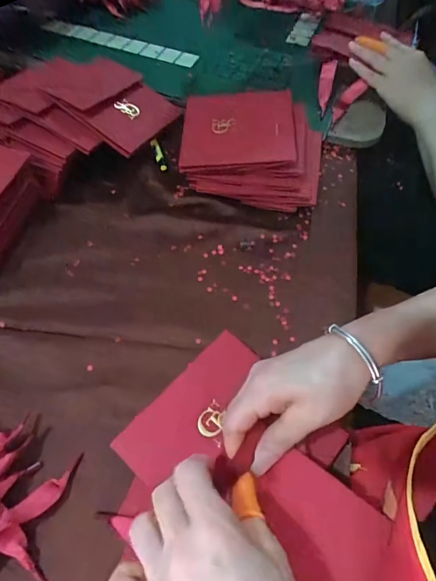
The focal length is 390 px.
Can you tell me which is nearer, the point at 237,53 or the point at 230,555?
the point at 230,555

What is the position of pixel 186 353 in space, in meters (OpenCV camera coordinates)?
(-0.030, 0.061, 0.379)

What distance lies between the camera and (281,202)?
1.564ft

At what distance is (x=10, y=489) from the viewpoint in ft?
0.98

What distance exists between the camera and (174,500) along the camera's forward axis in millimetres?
213

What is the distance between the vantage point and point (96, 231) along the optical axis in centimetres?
44.9

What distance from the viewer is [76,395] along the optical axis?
1.168 feet

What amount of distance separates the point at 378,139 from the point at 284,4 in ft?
1.14

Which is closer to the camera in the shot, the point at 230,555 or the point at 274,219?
the point at 230,555

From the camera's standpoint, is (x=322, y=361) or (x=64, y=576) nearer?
(x=322, y=361)

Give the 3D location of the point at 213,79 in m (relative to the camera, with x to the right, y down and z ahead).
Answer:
(-0.007, -0.339, 0.623)

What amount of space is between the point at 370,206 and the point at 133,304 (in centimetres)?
44.7

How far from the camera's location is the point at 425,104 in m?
0.54

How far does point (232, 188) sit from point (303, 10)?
0.46 meters

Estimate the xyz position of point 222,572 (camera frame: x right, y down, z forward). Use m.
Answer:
(0.002, 0.135, 0.186)

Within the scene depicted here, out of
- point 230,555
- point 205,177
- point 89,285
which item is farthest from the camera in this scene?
point 205,177

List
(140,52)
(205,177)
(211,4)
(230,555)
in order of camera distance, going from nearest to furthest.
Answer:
(230,555)
(205,177)
(211,4)
(140,52)

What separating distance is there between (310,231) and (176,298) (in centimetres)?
18.6

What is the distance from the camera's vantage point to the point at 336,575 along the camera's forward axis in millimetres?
264

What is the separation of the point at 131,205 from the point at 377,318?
1.036ft

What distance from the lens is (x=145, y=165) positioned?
1.614 ft

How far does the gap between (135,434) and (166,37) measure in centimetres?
69.2

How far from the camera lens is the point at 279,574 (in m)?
0.19
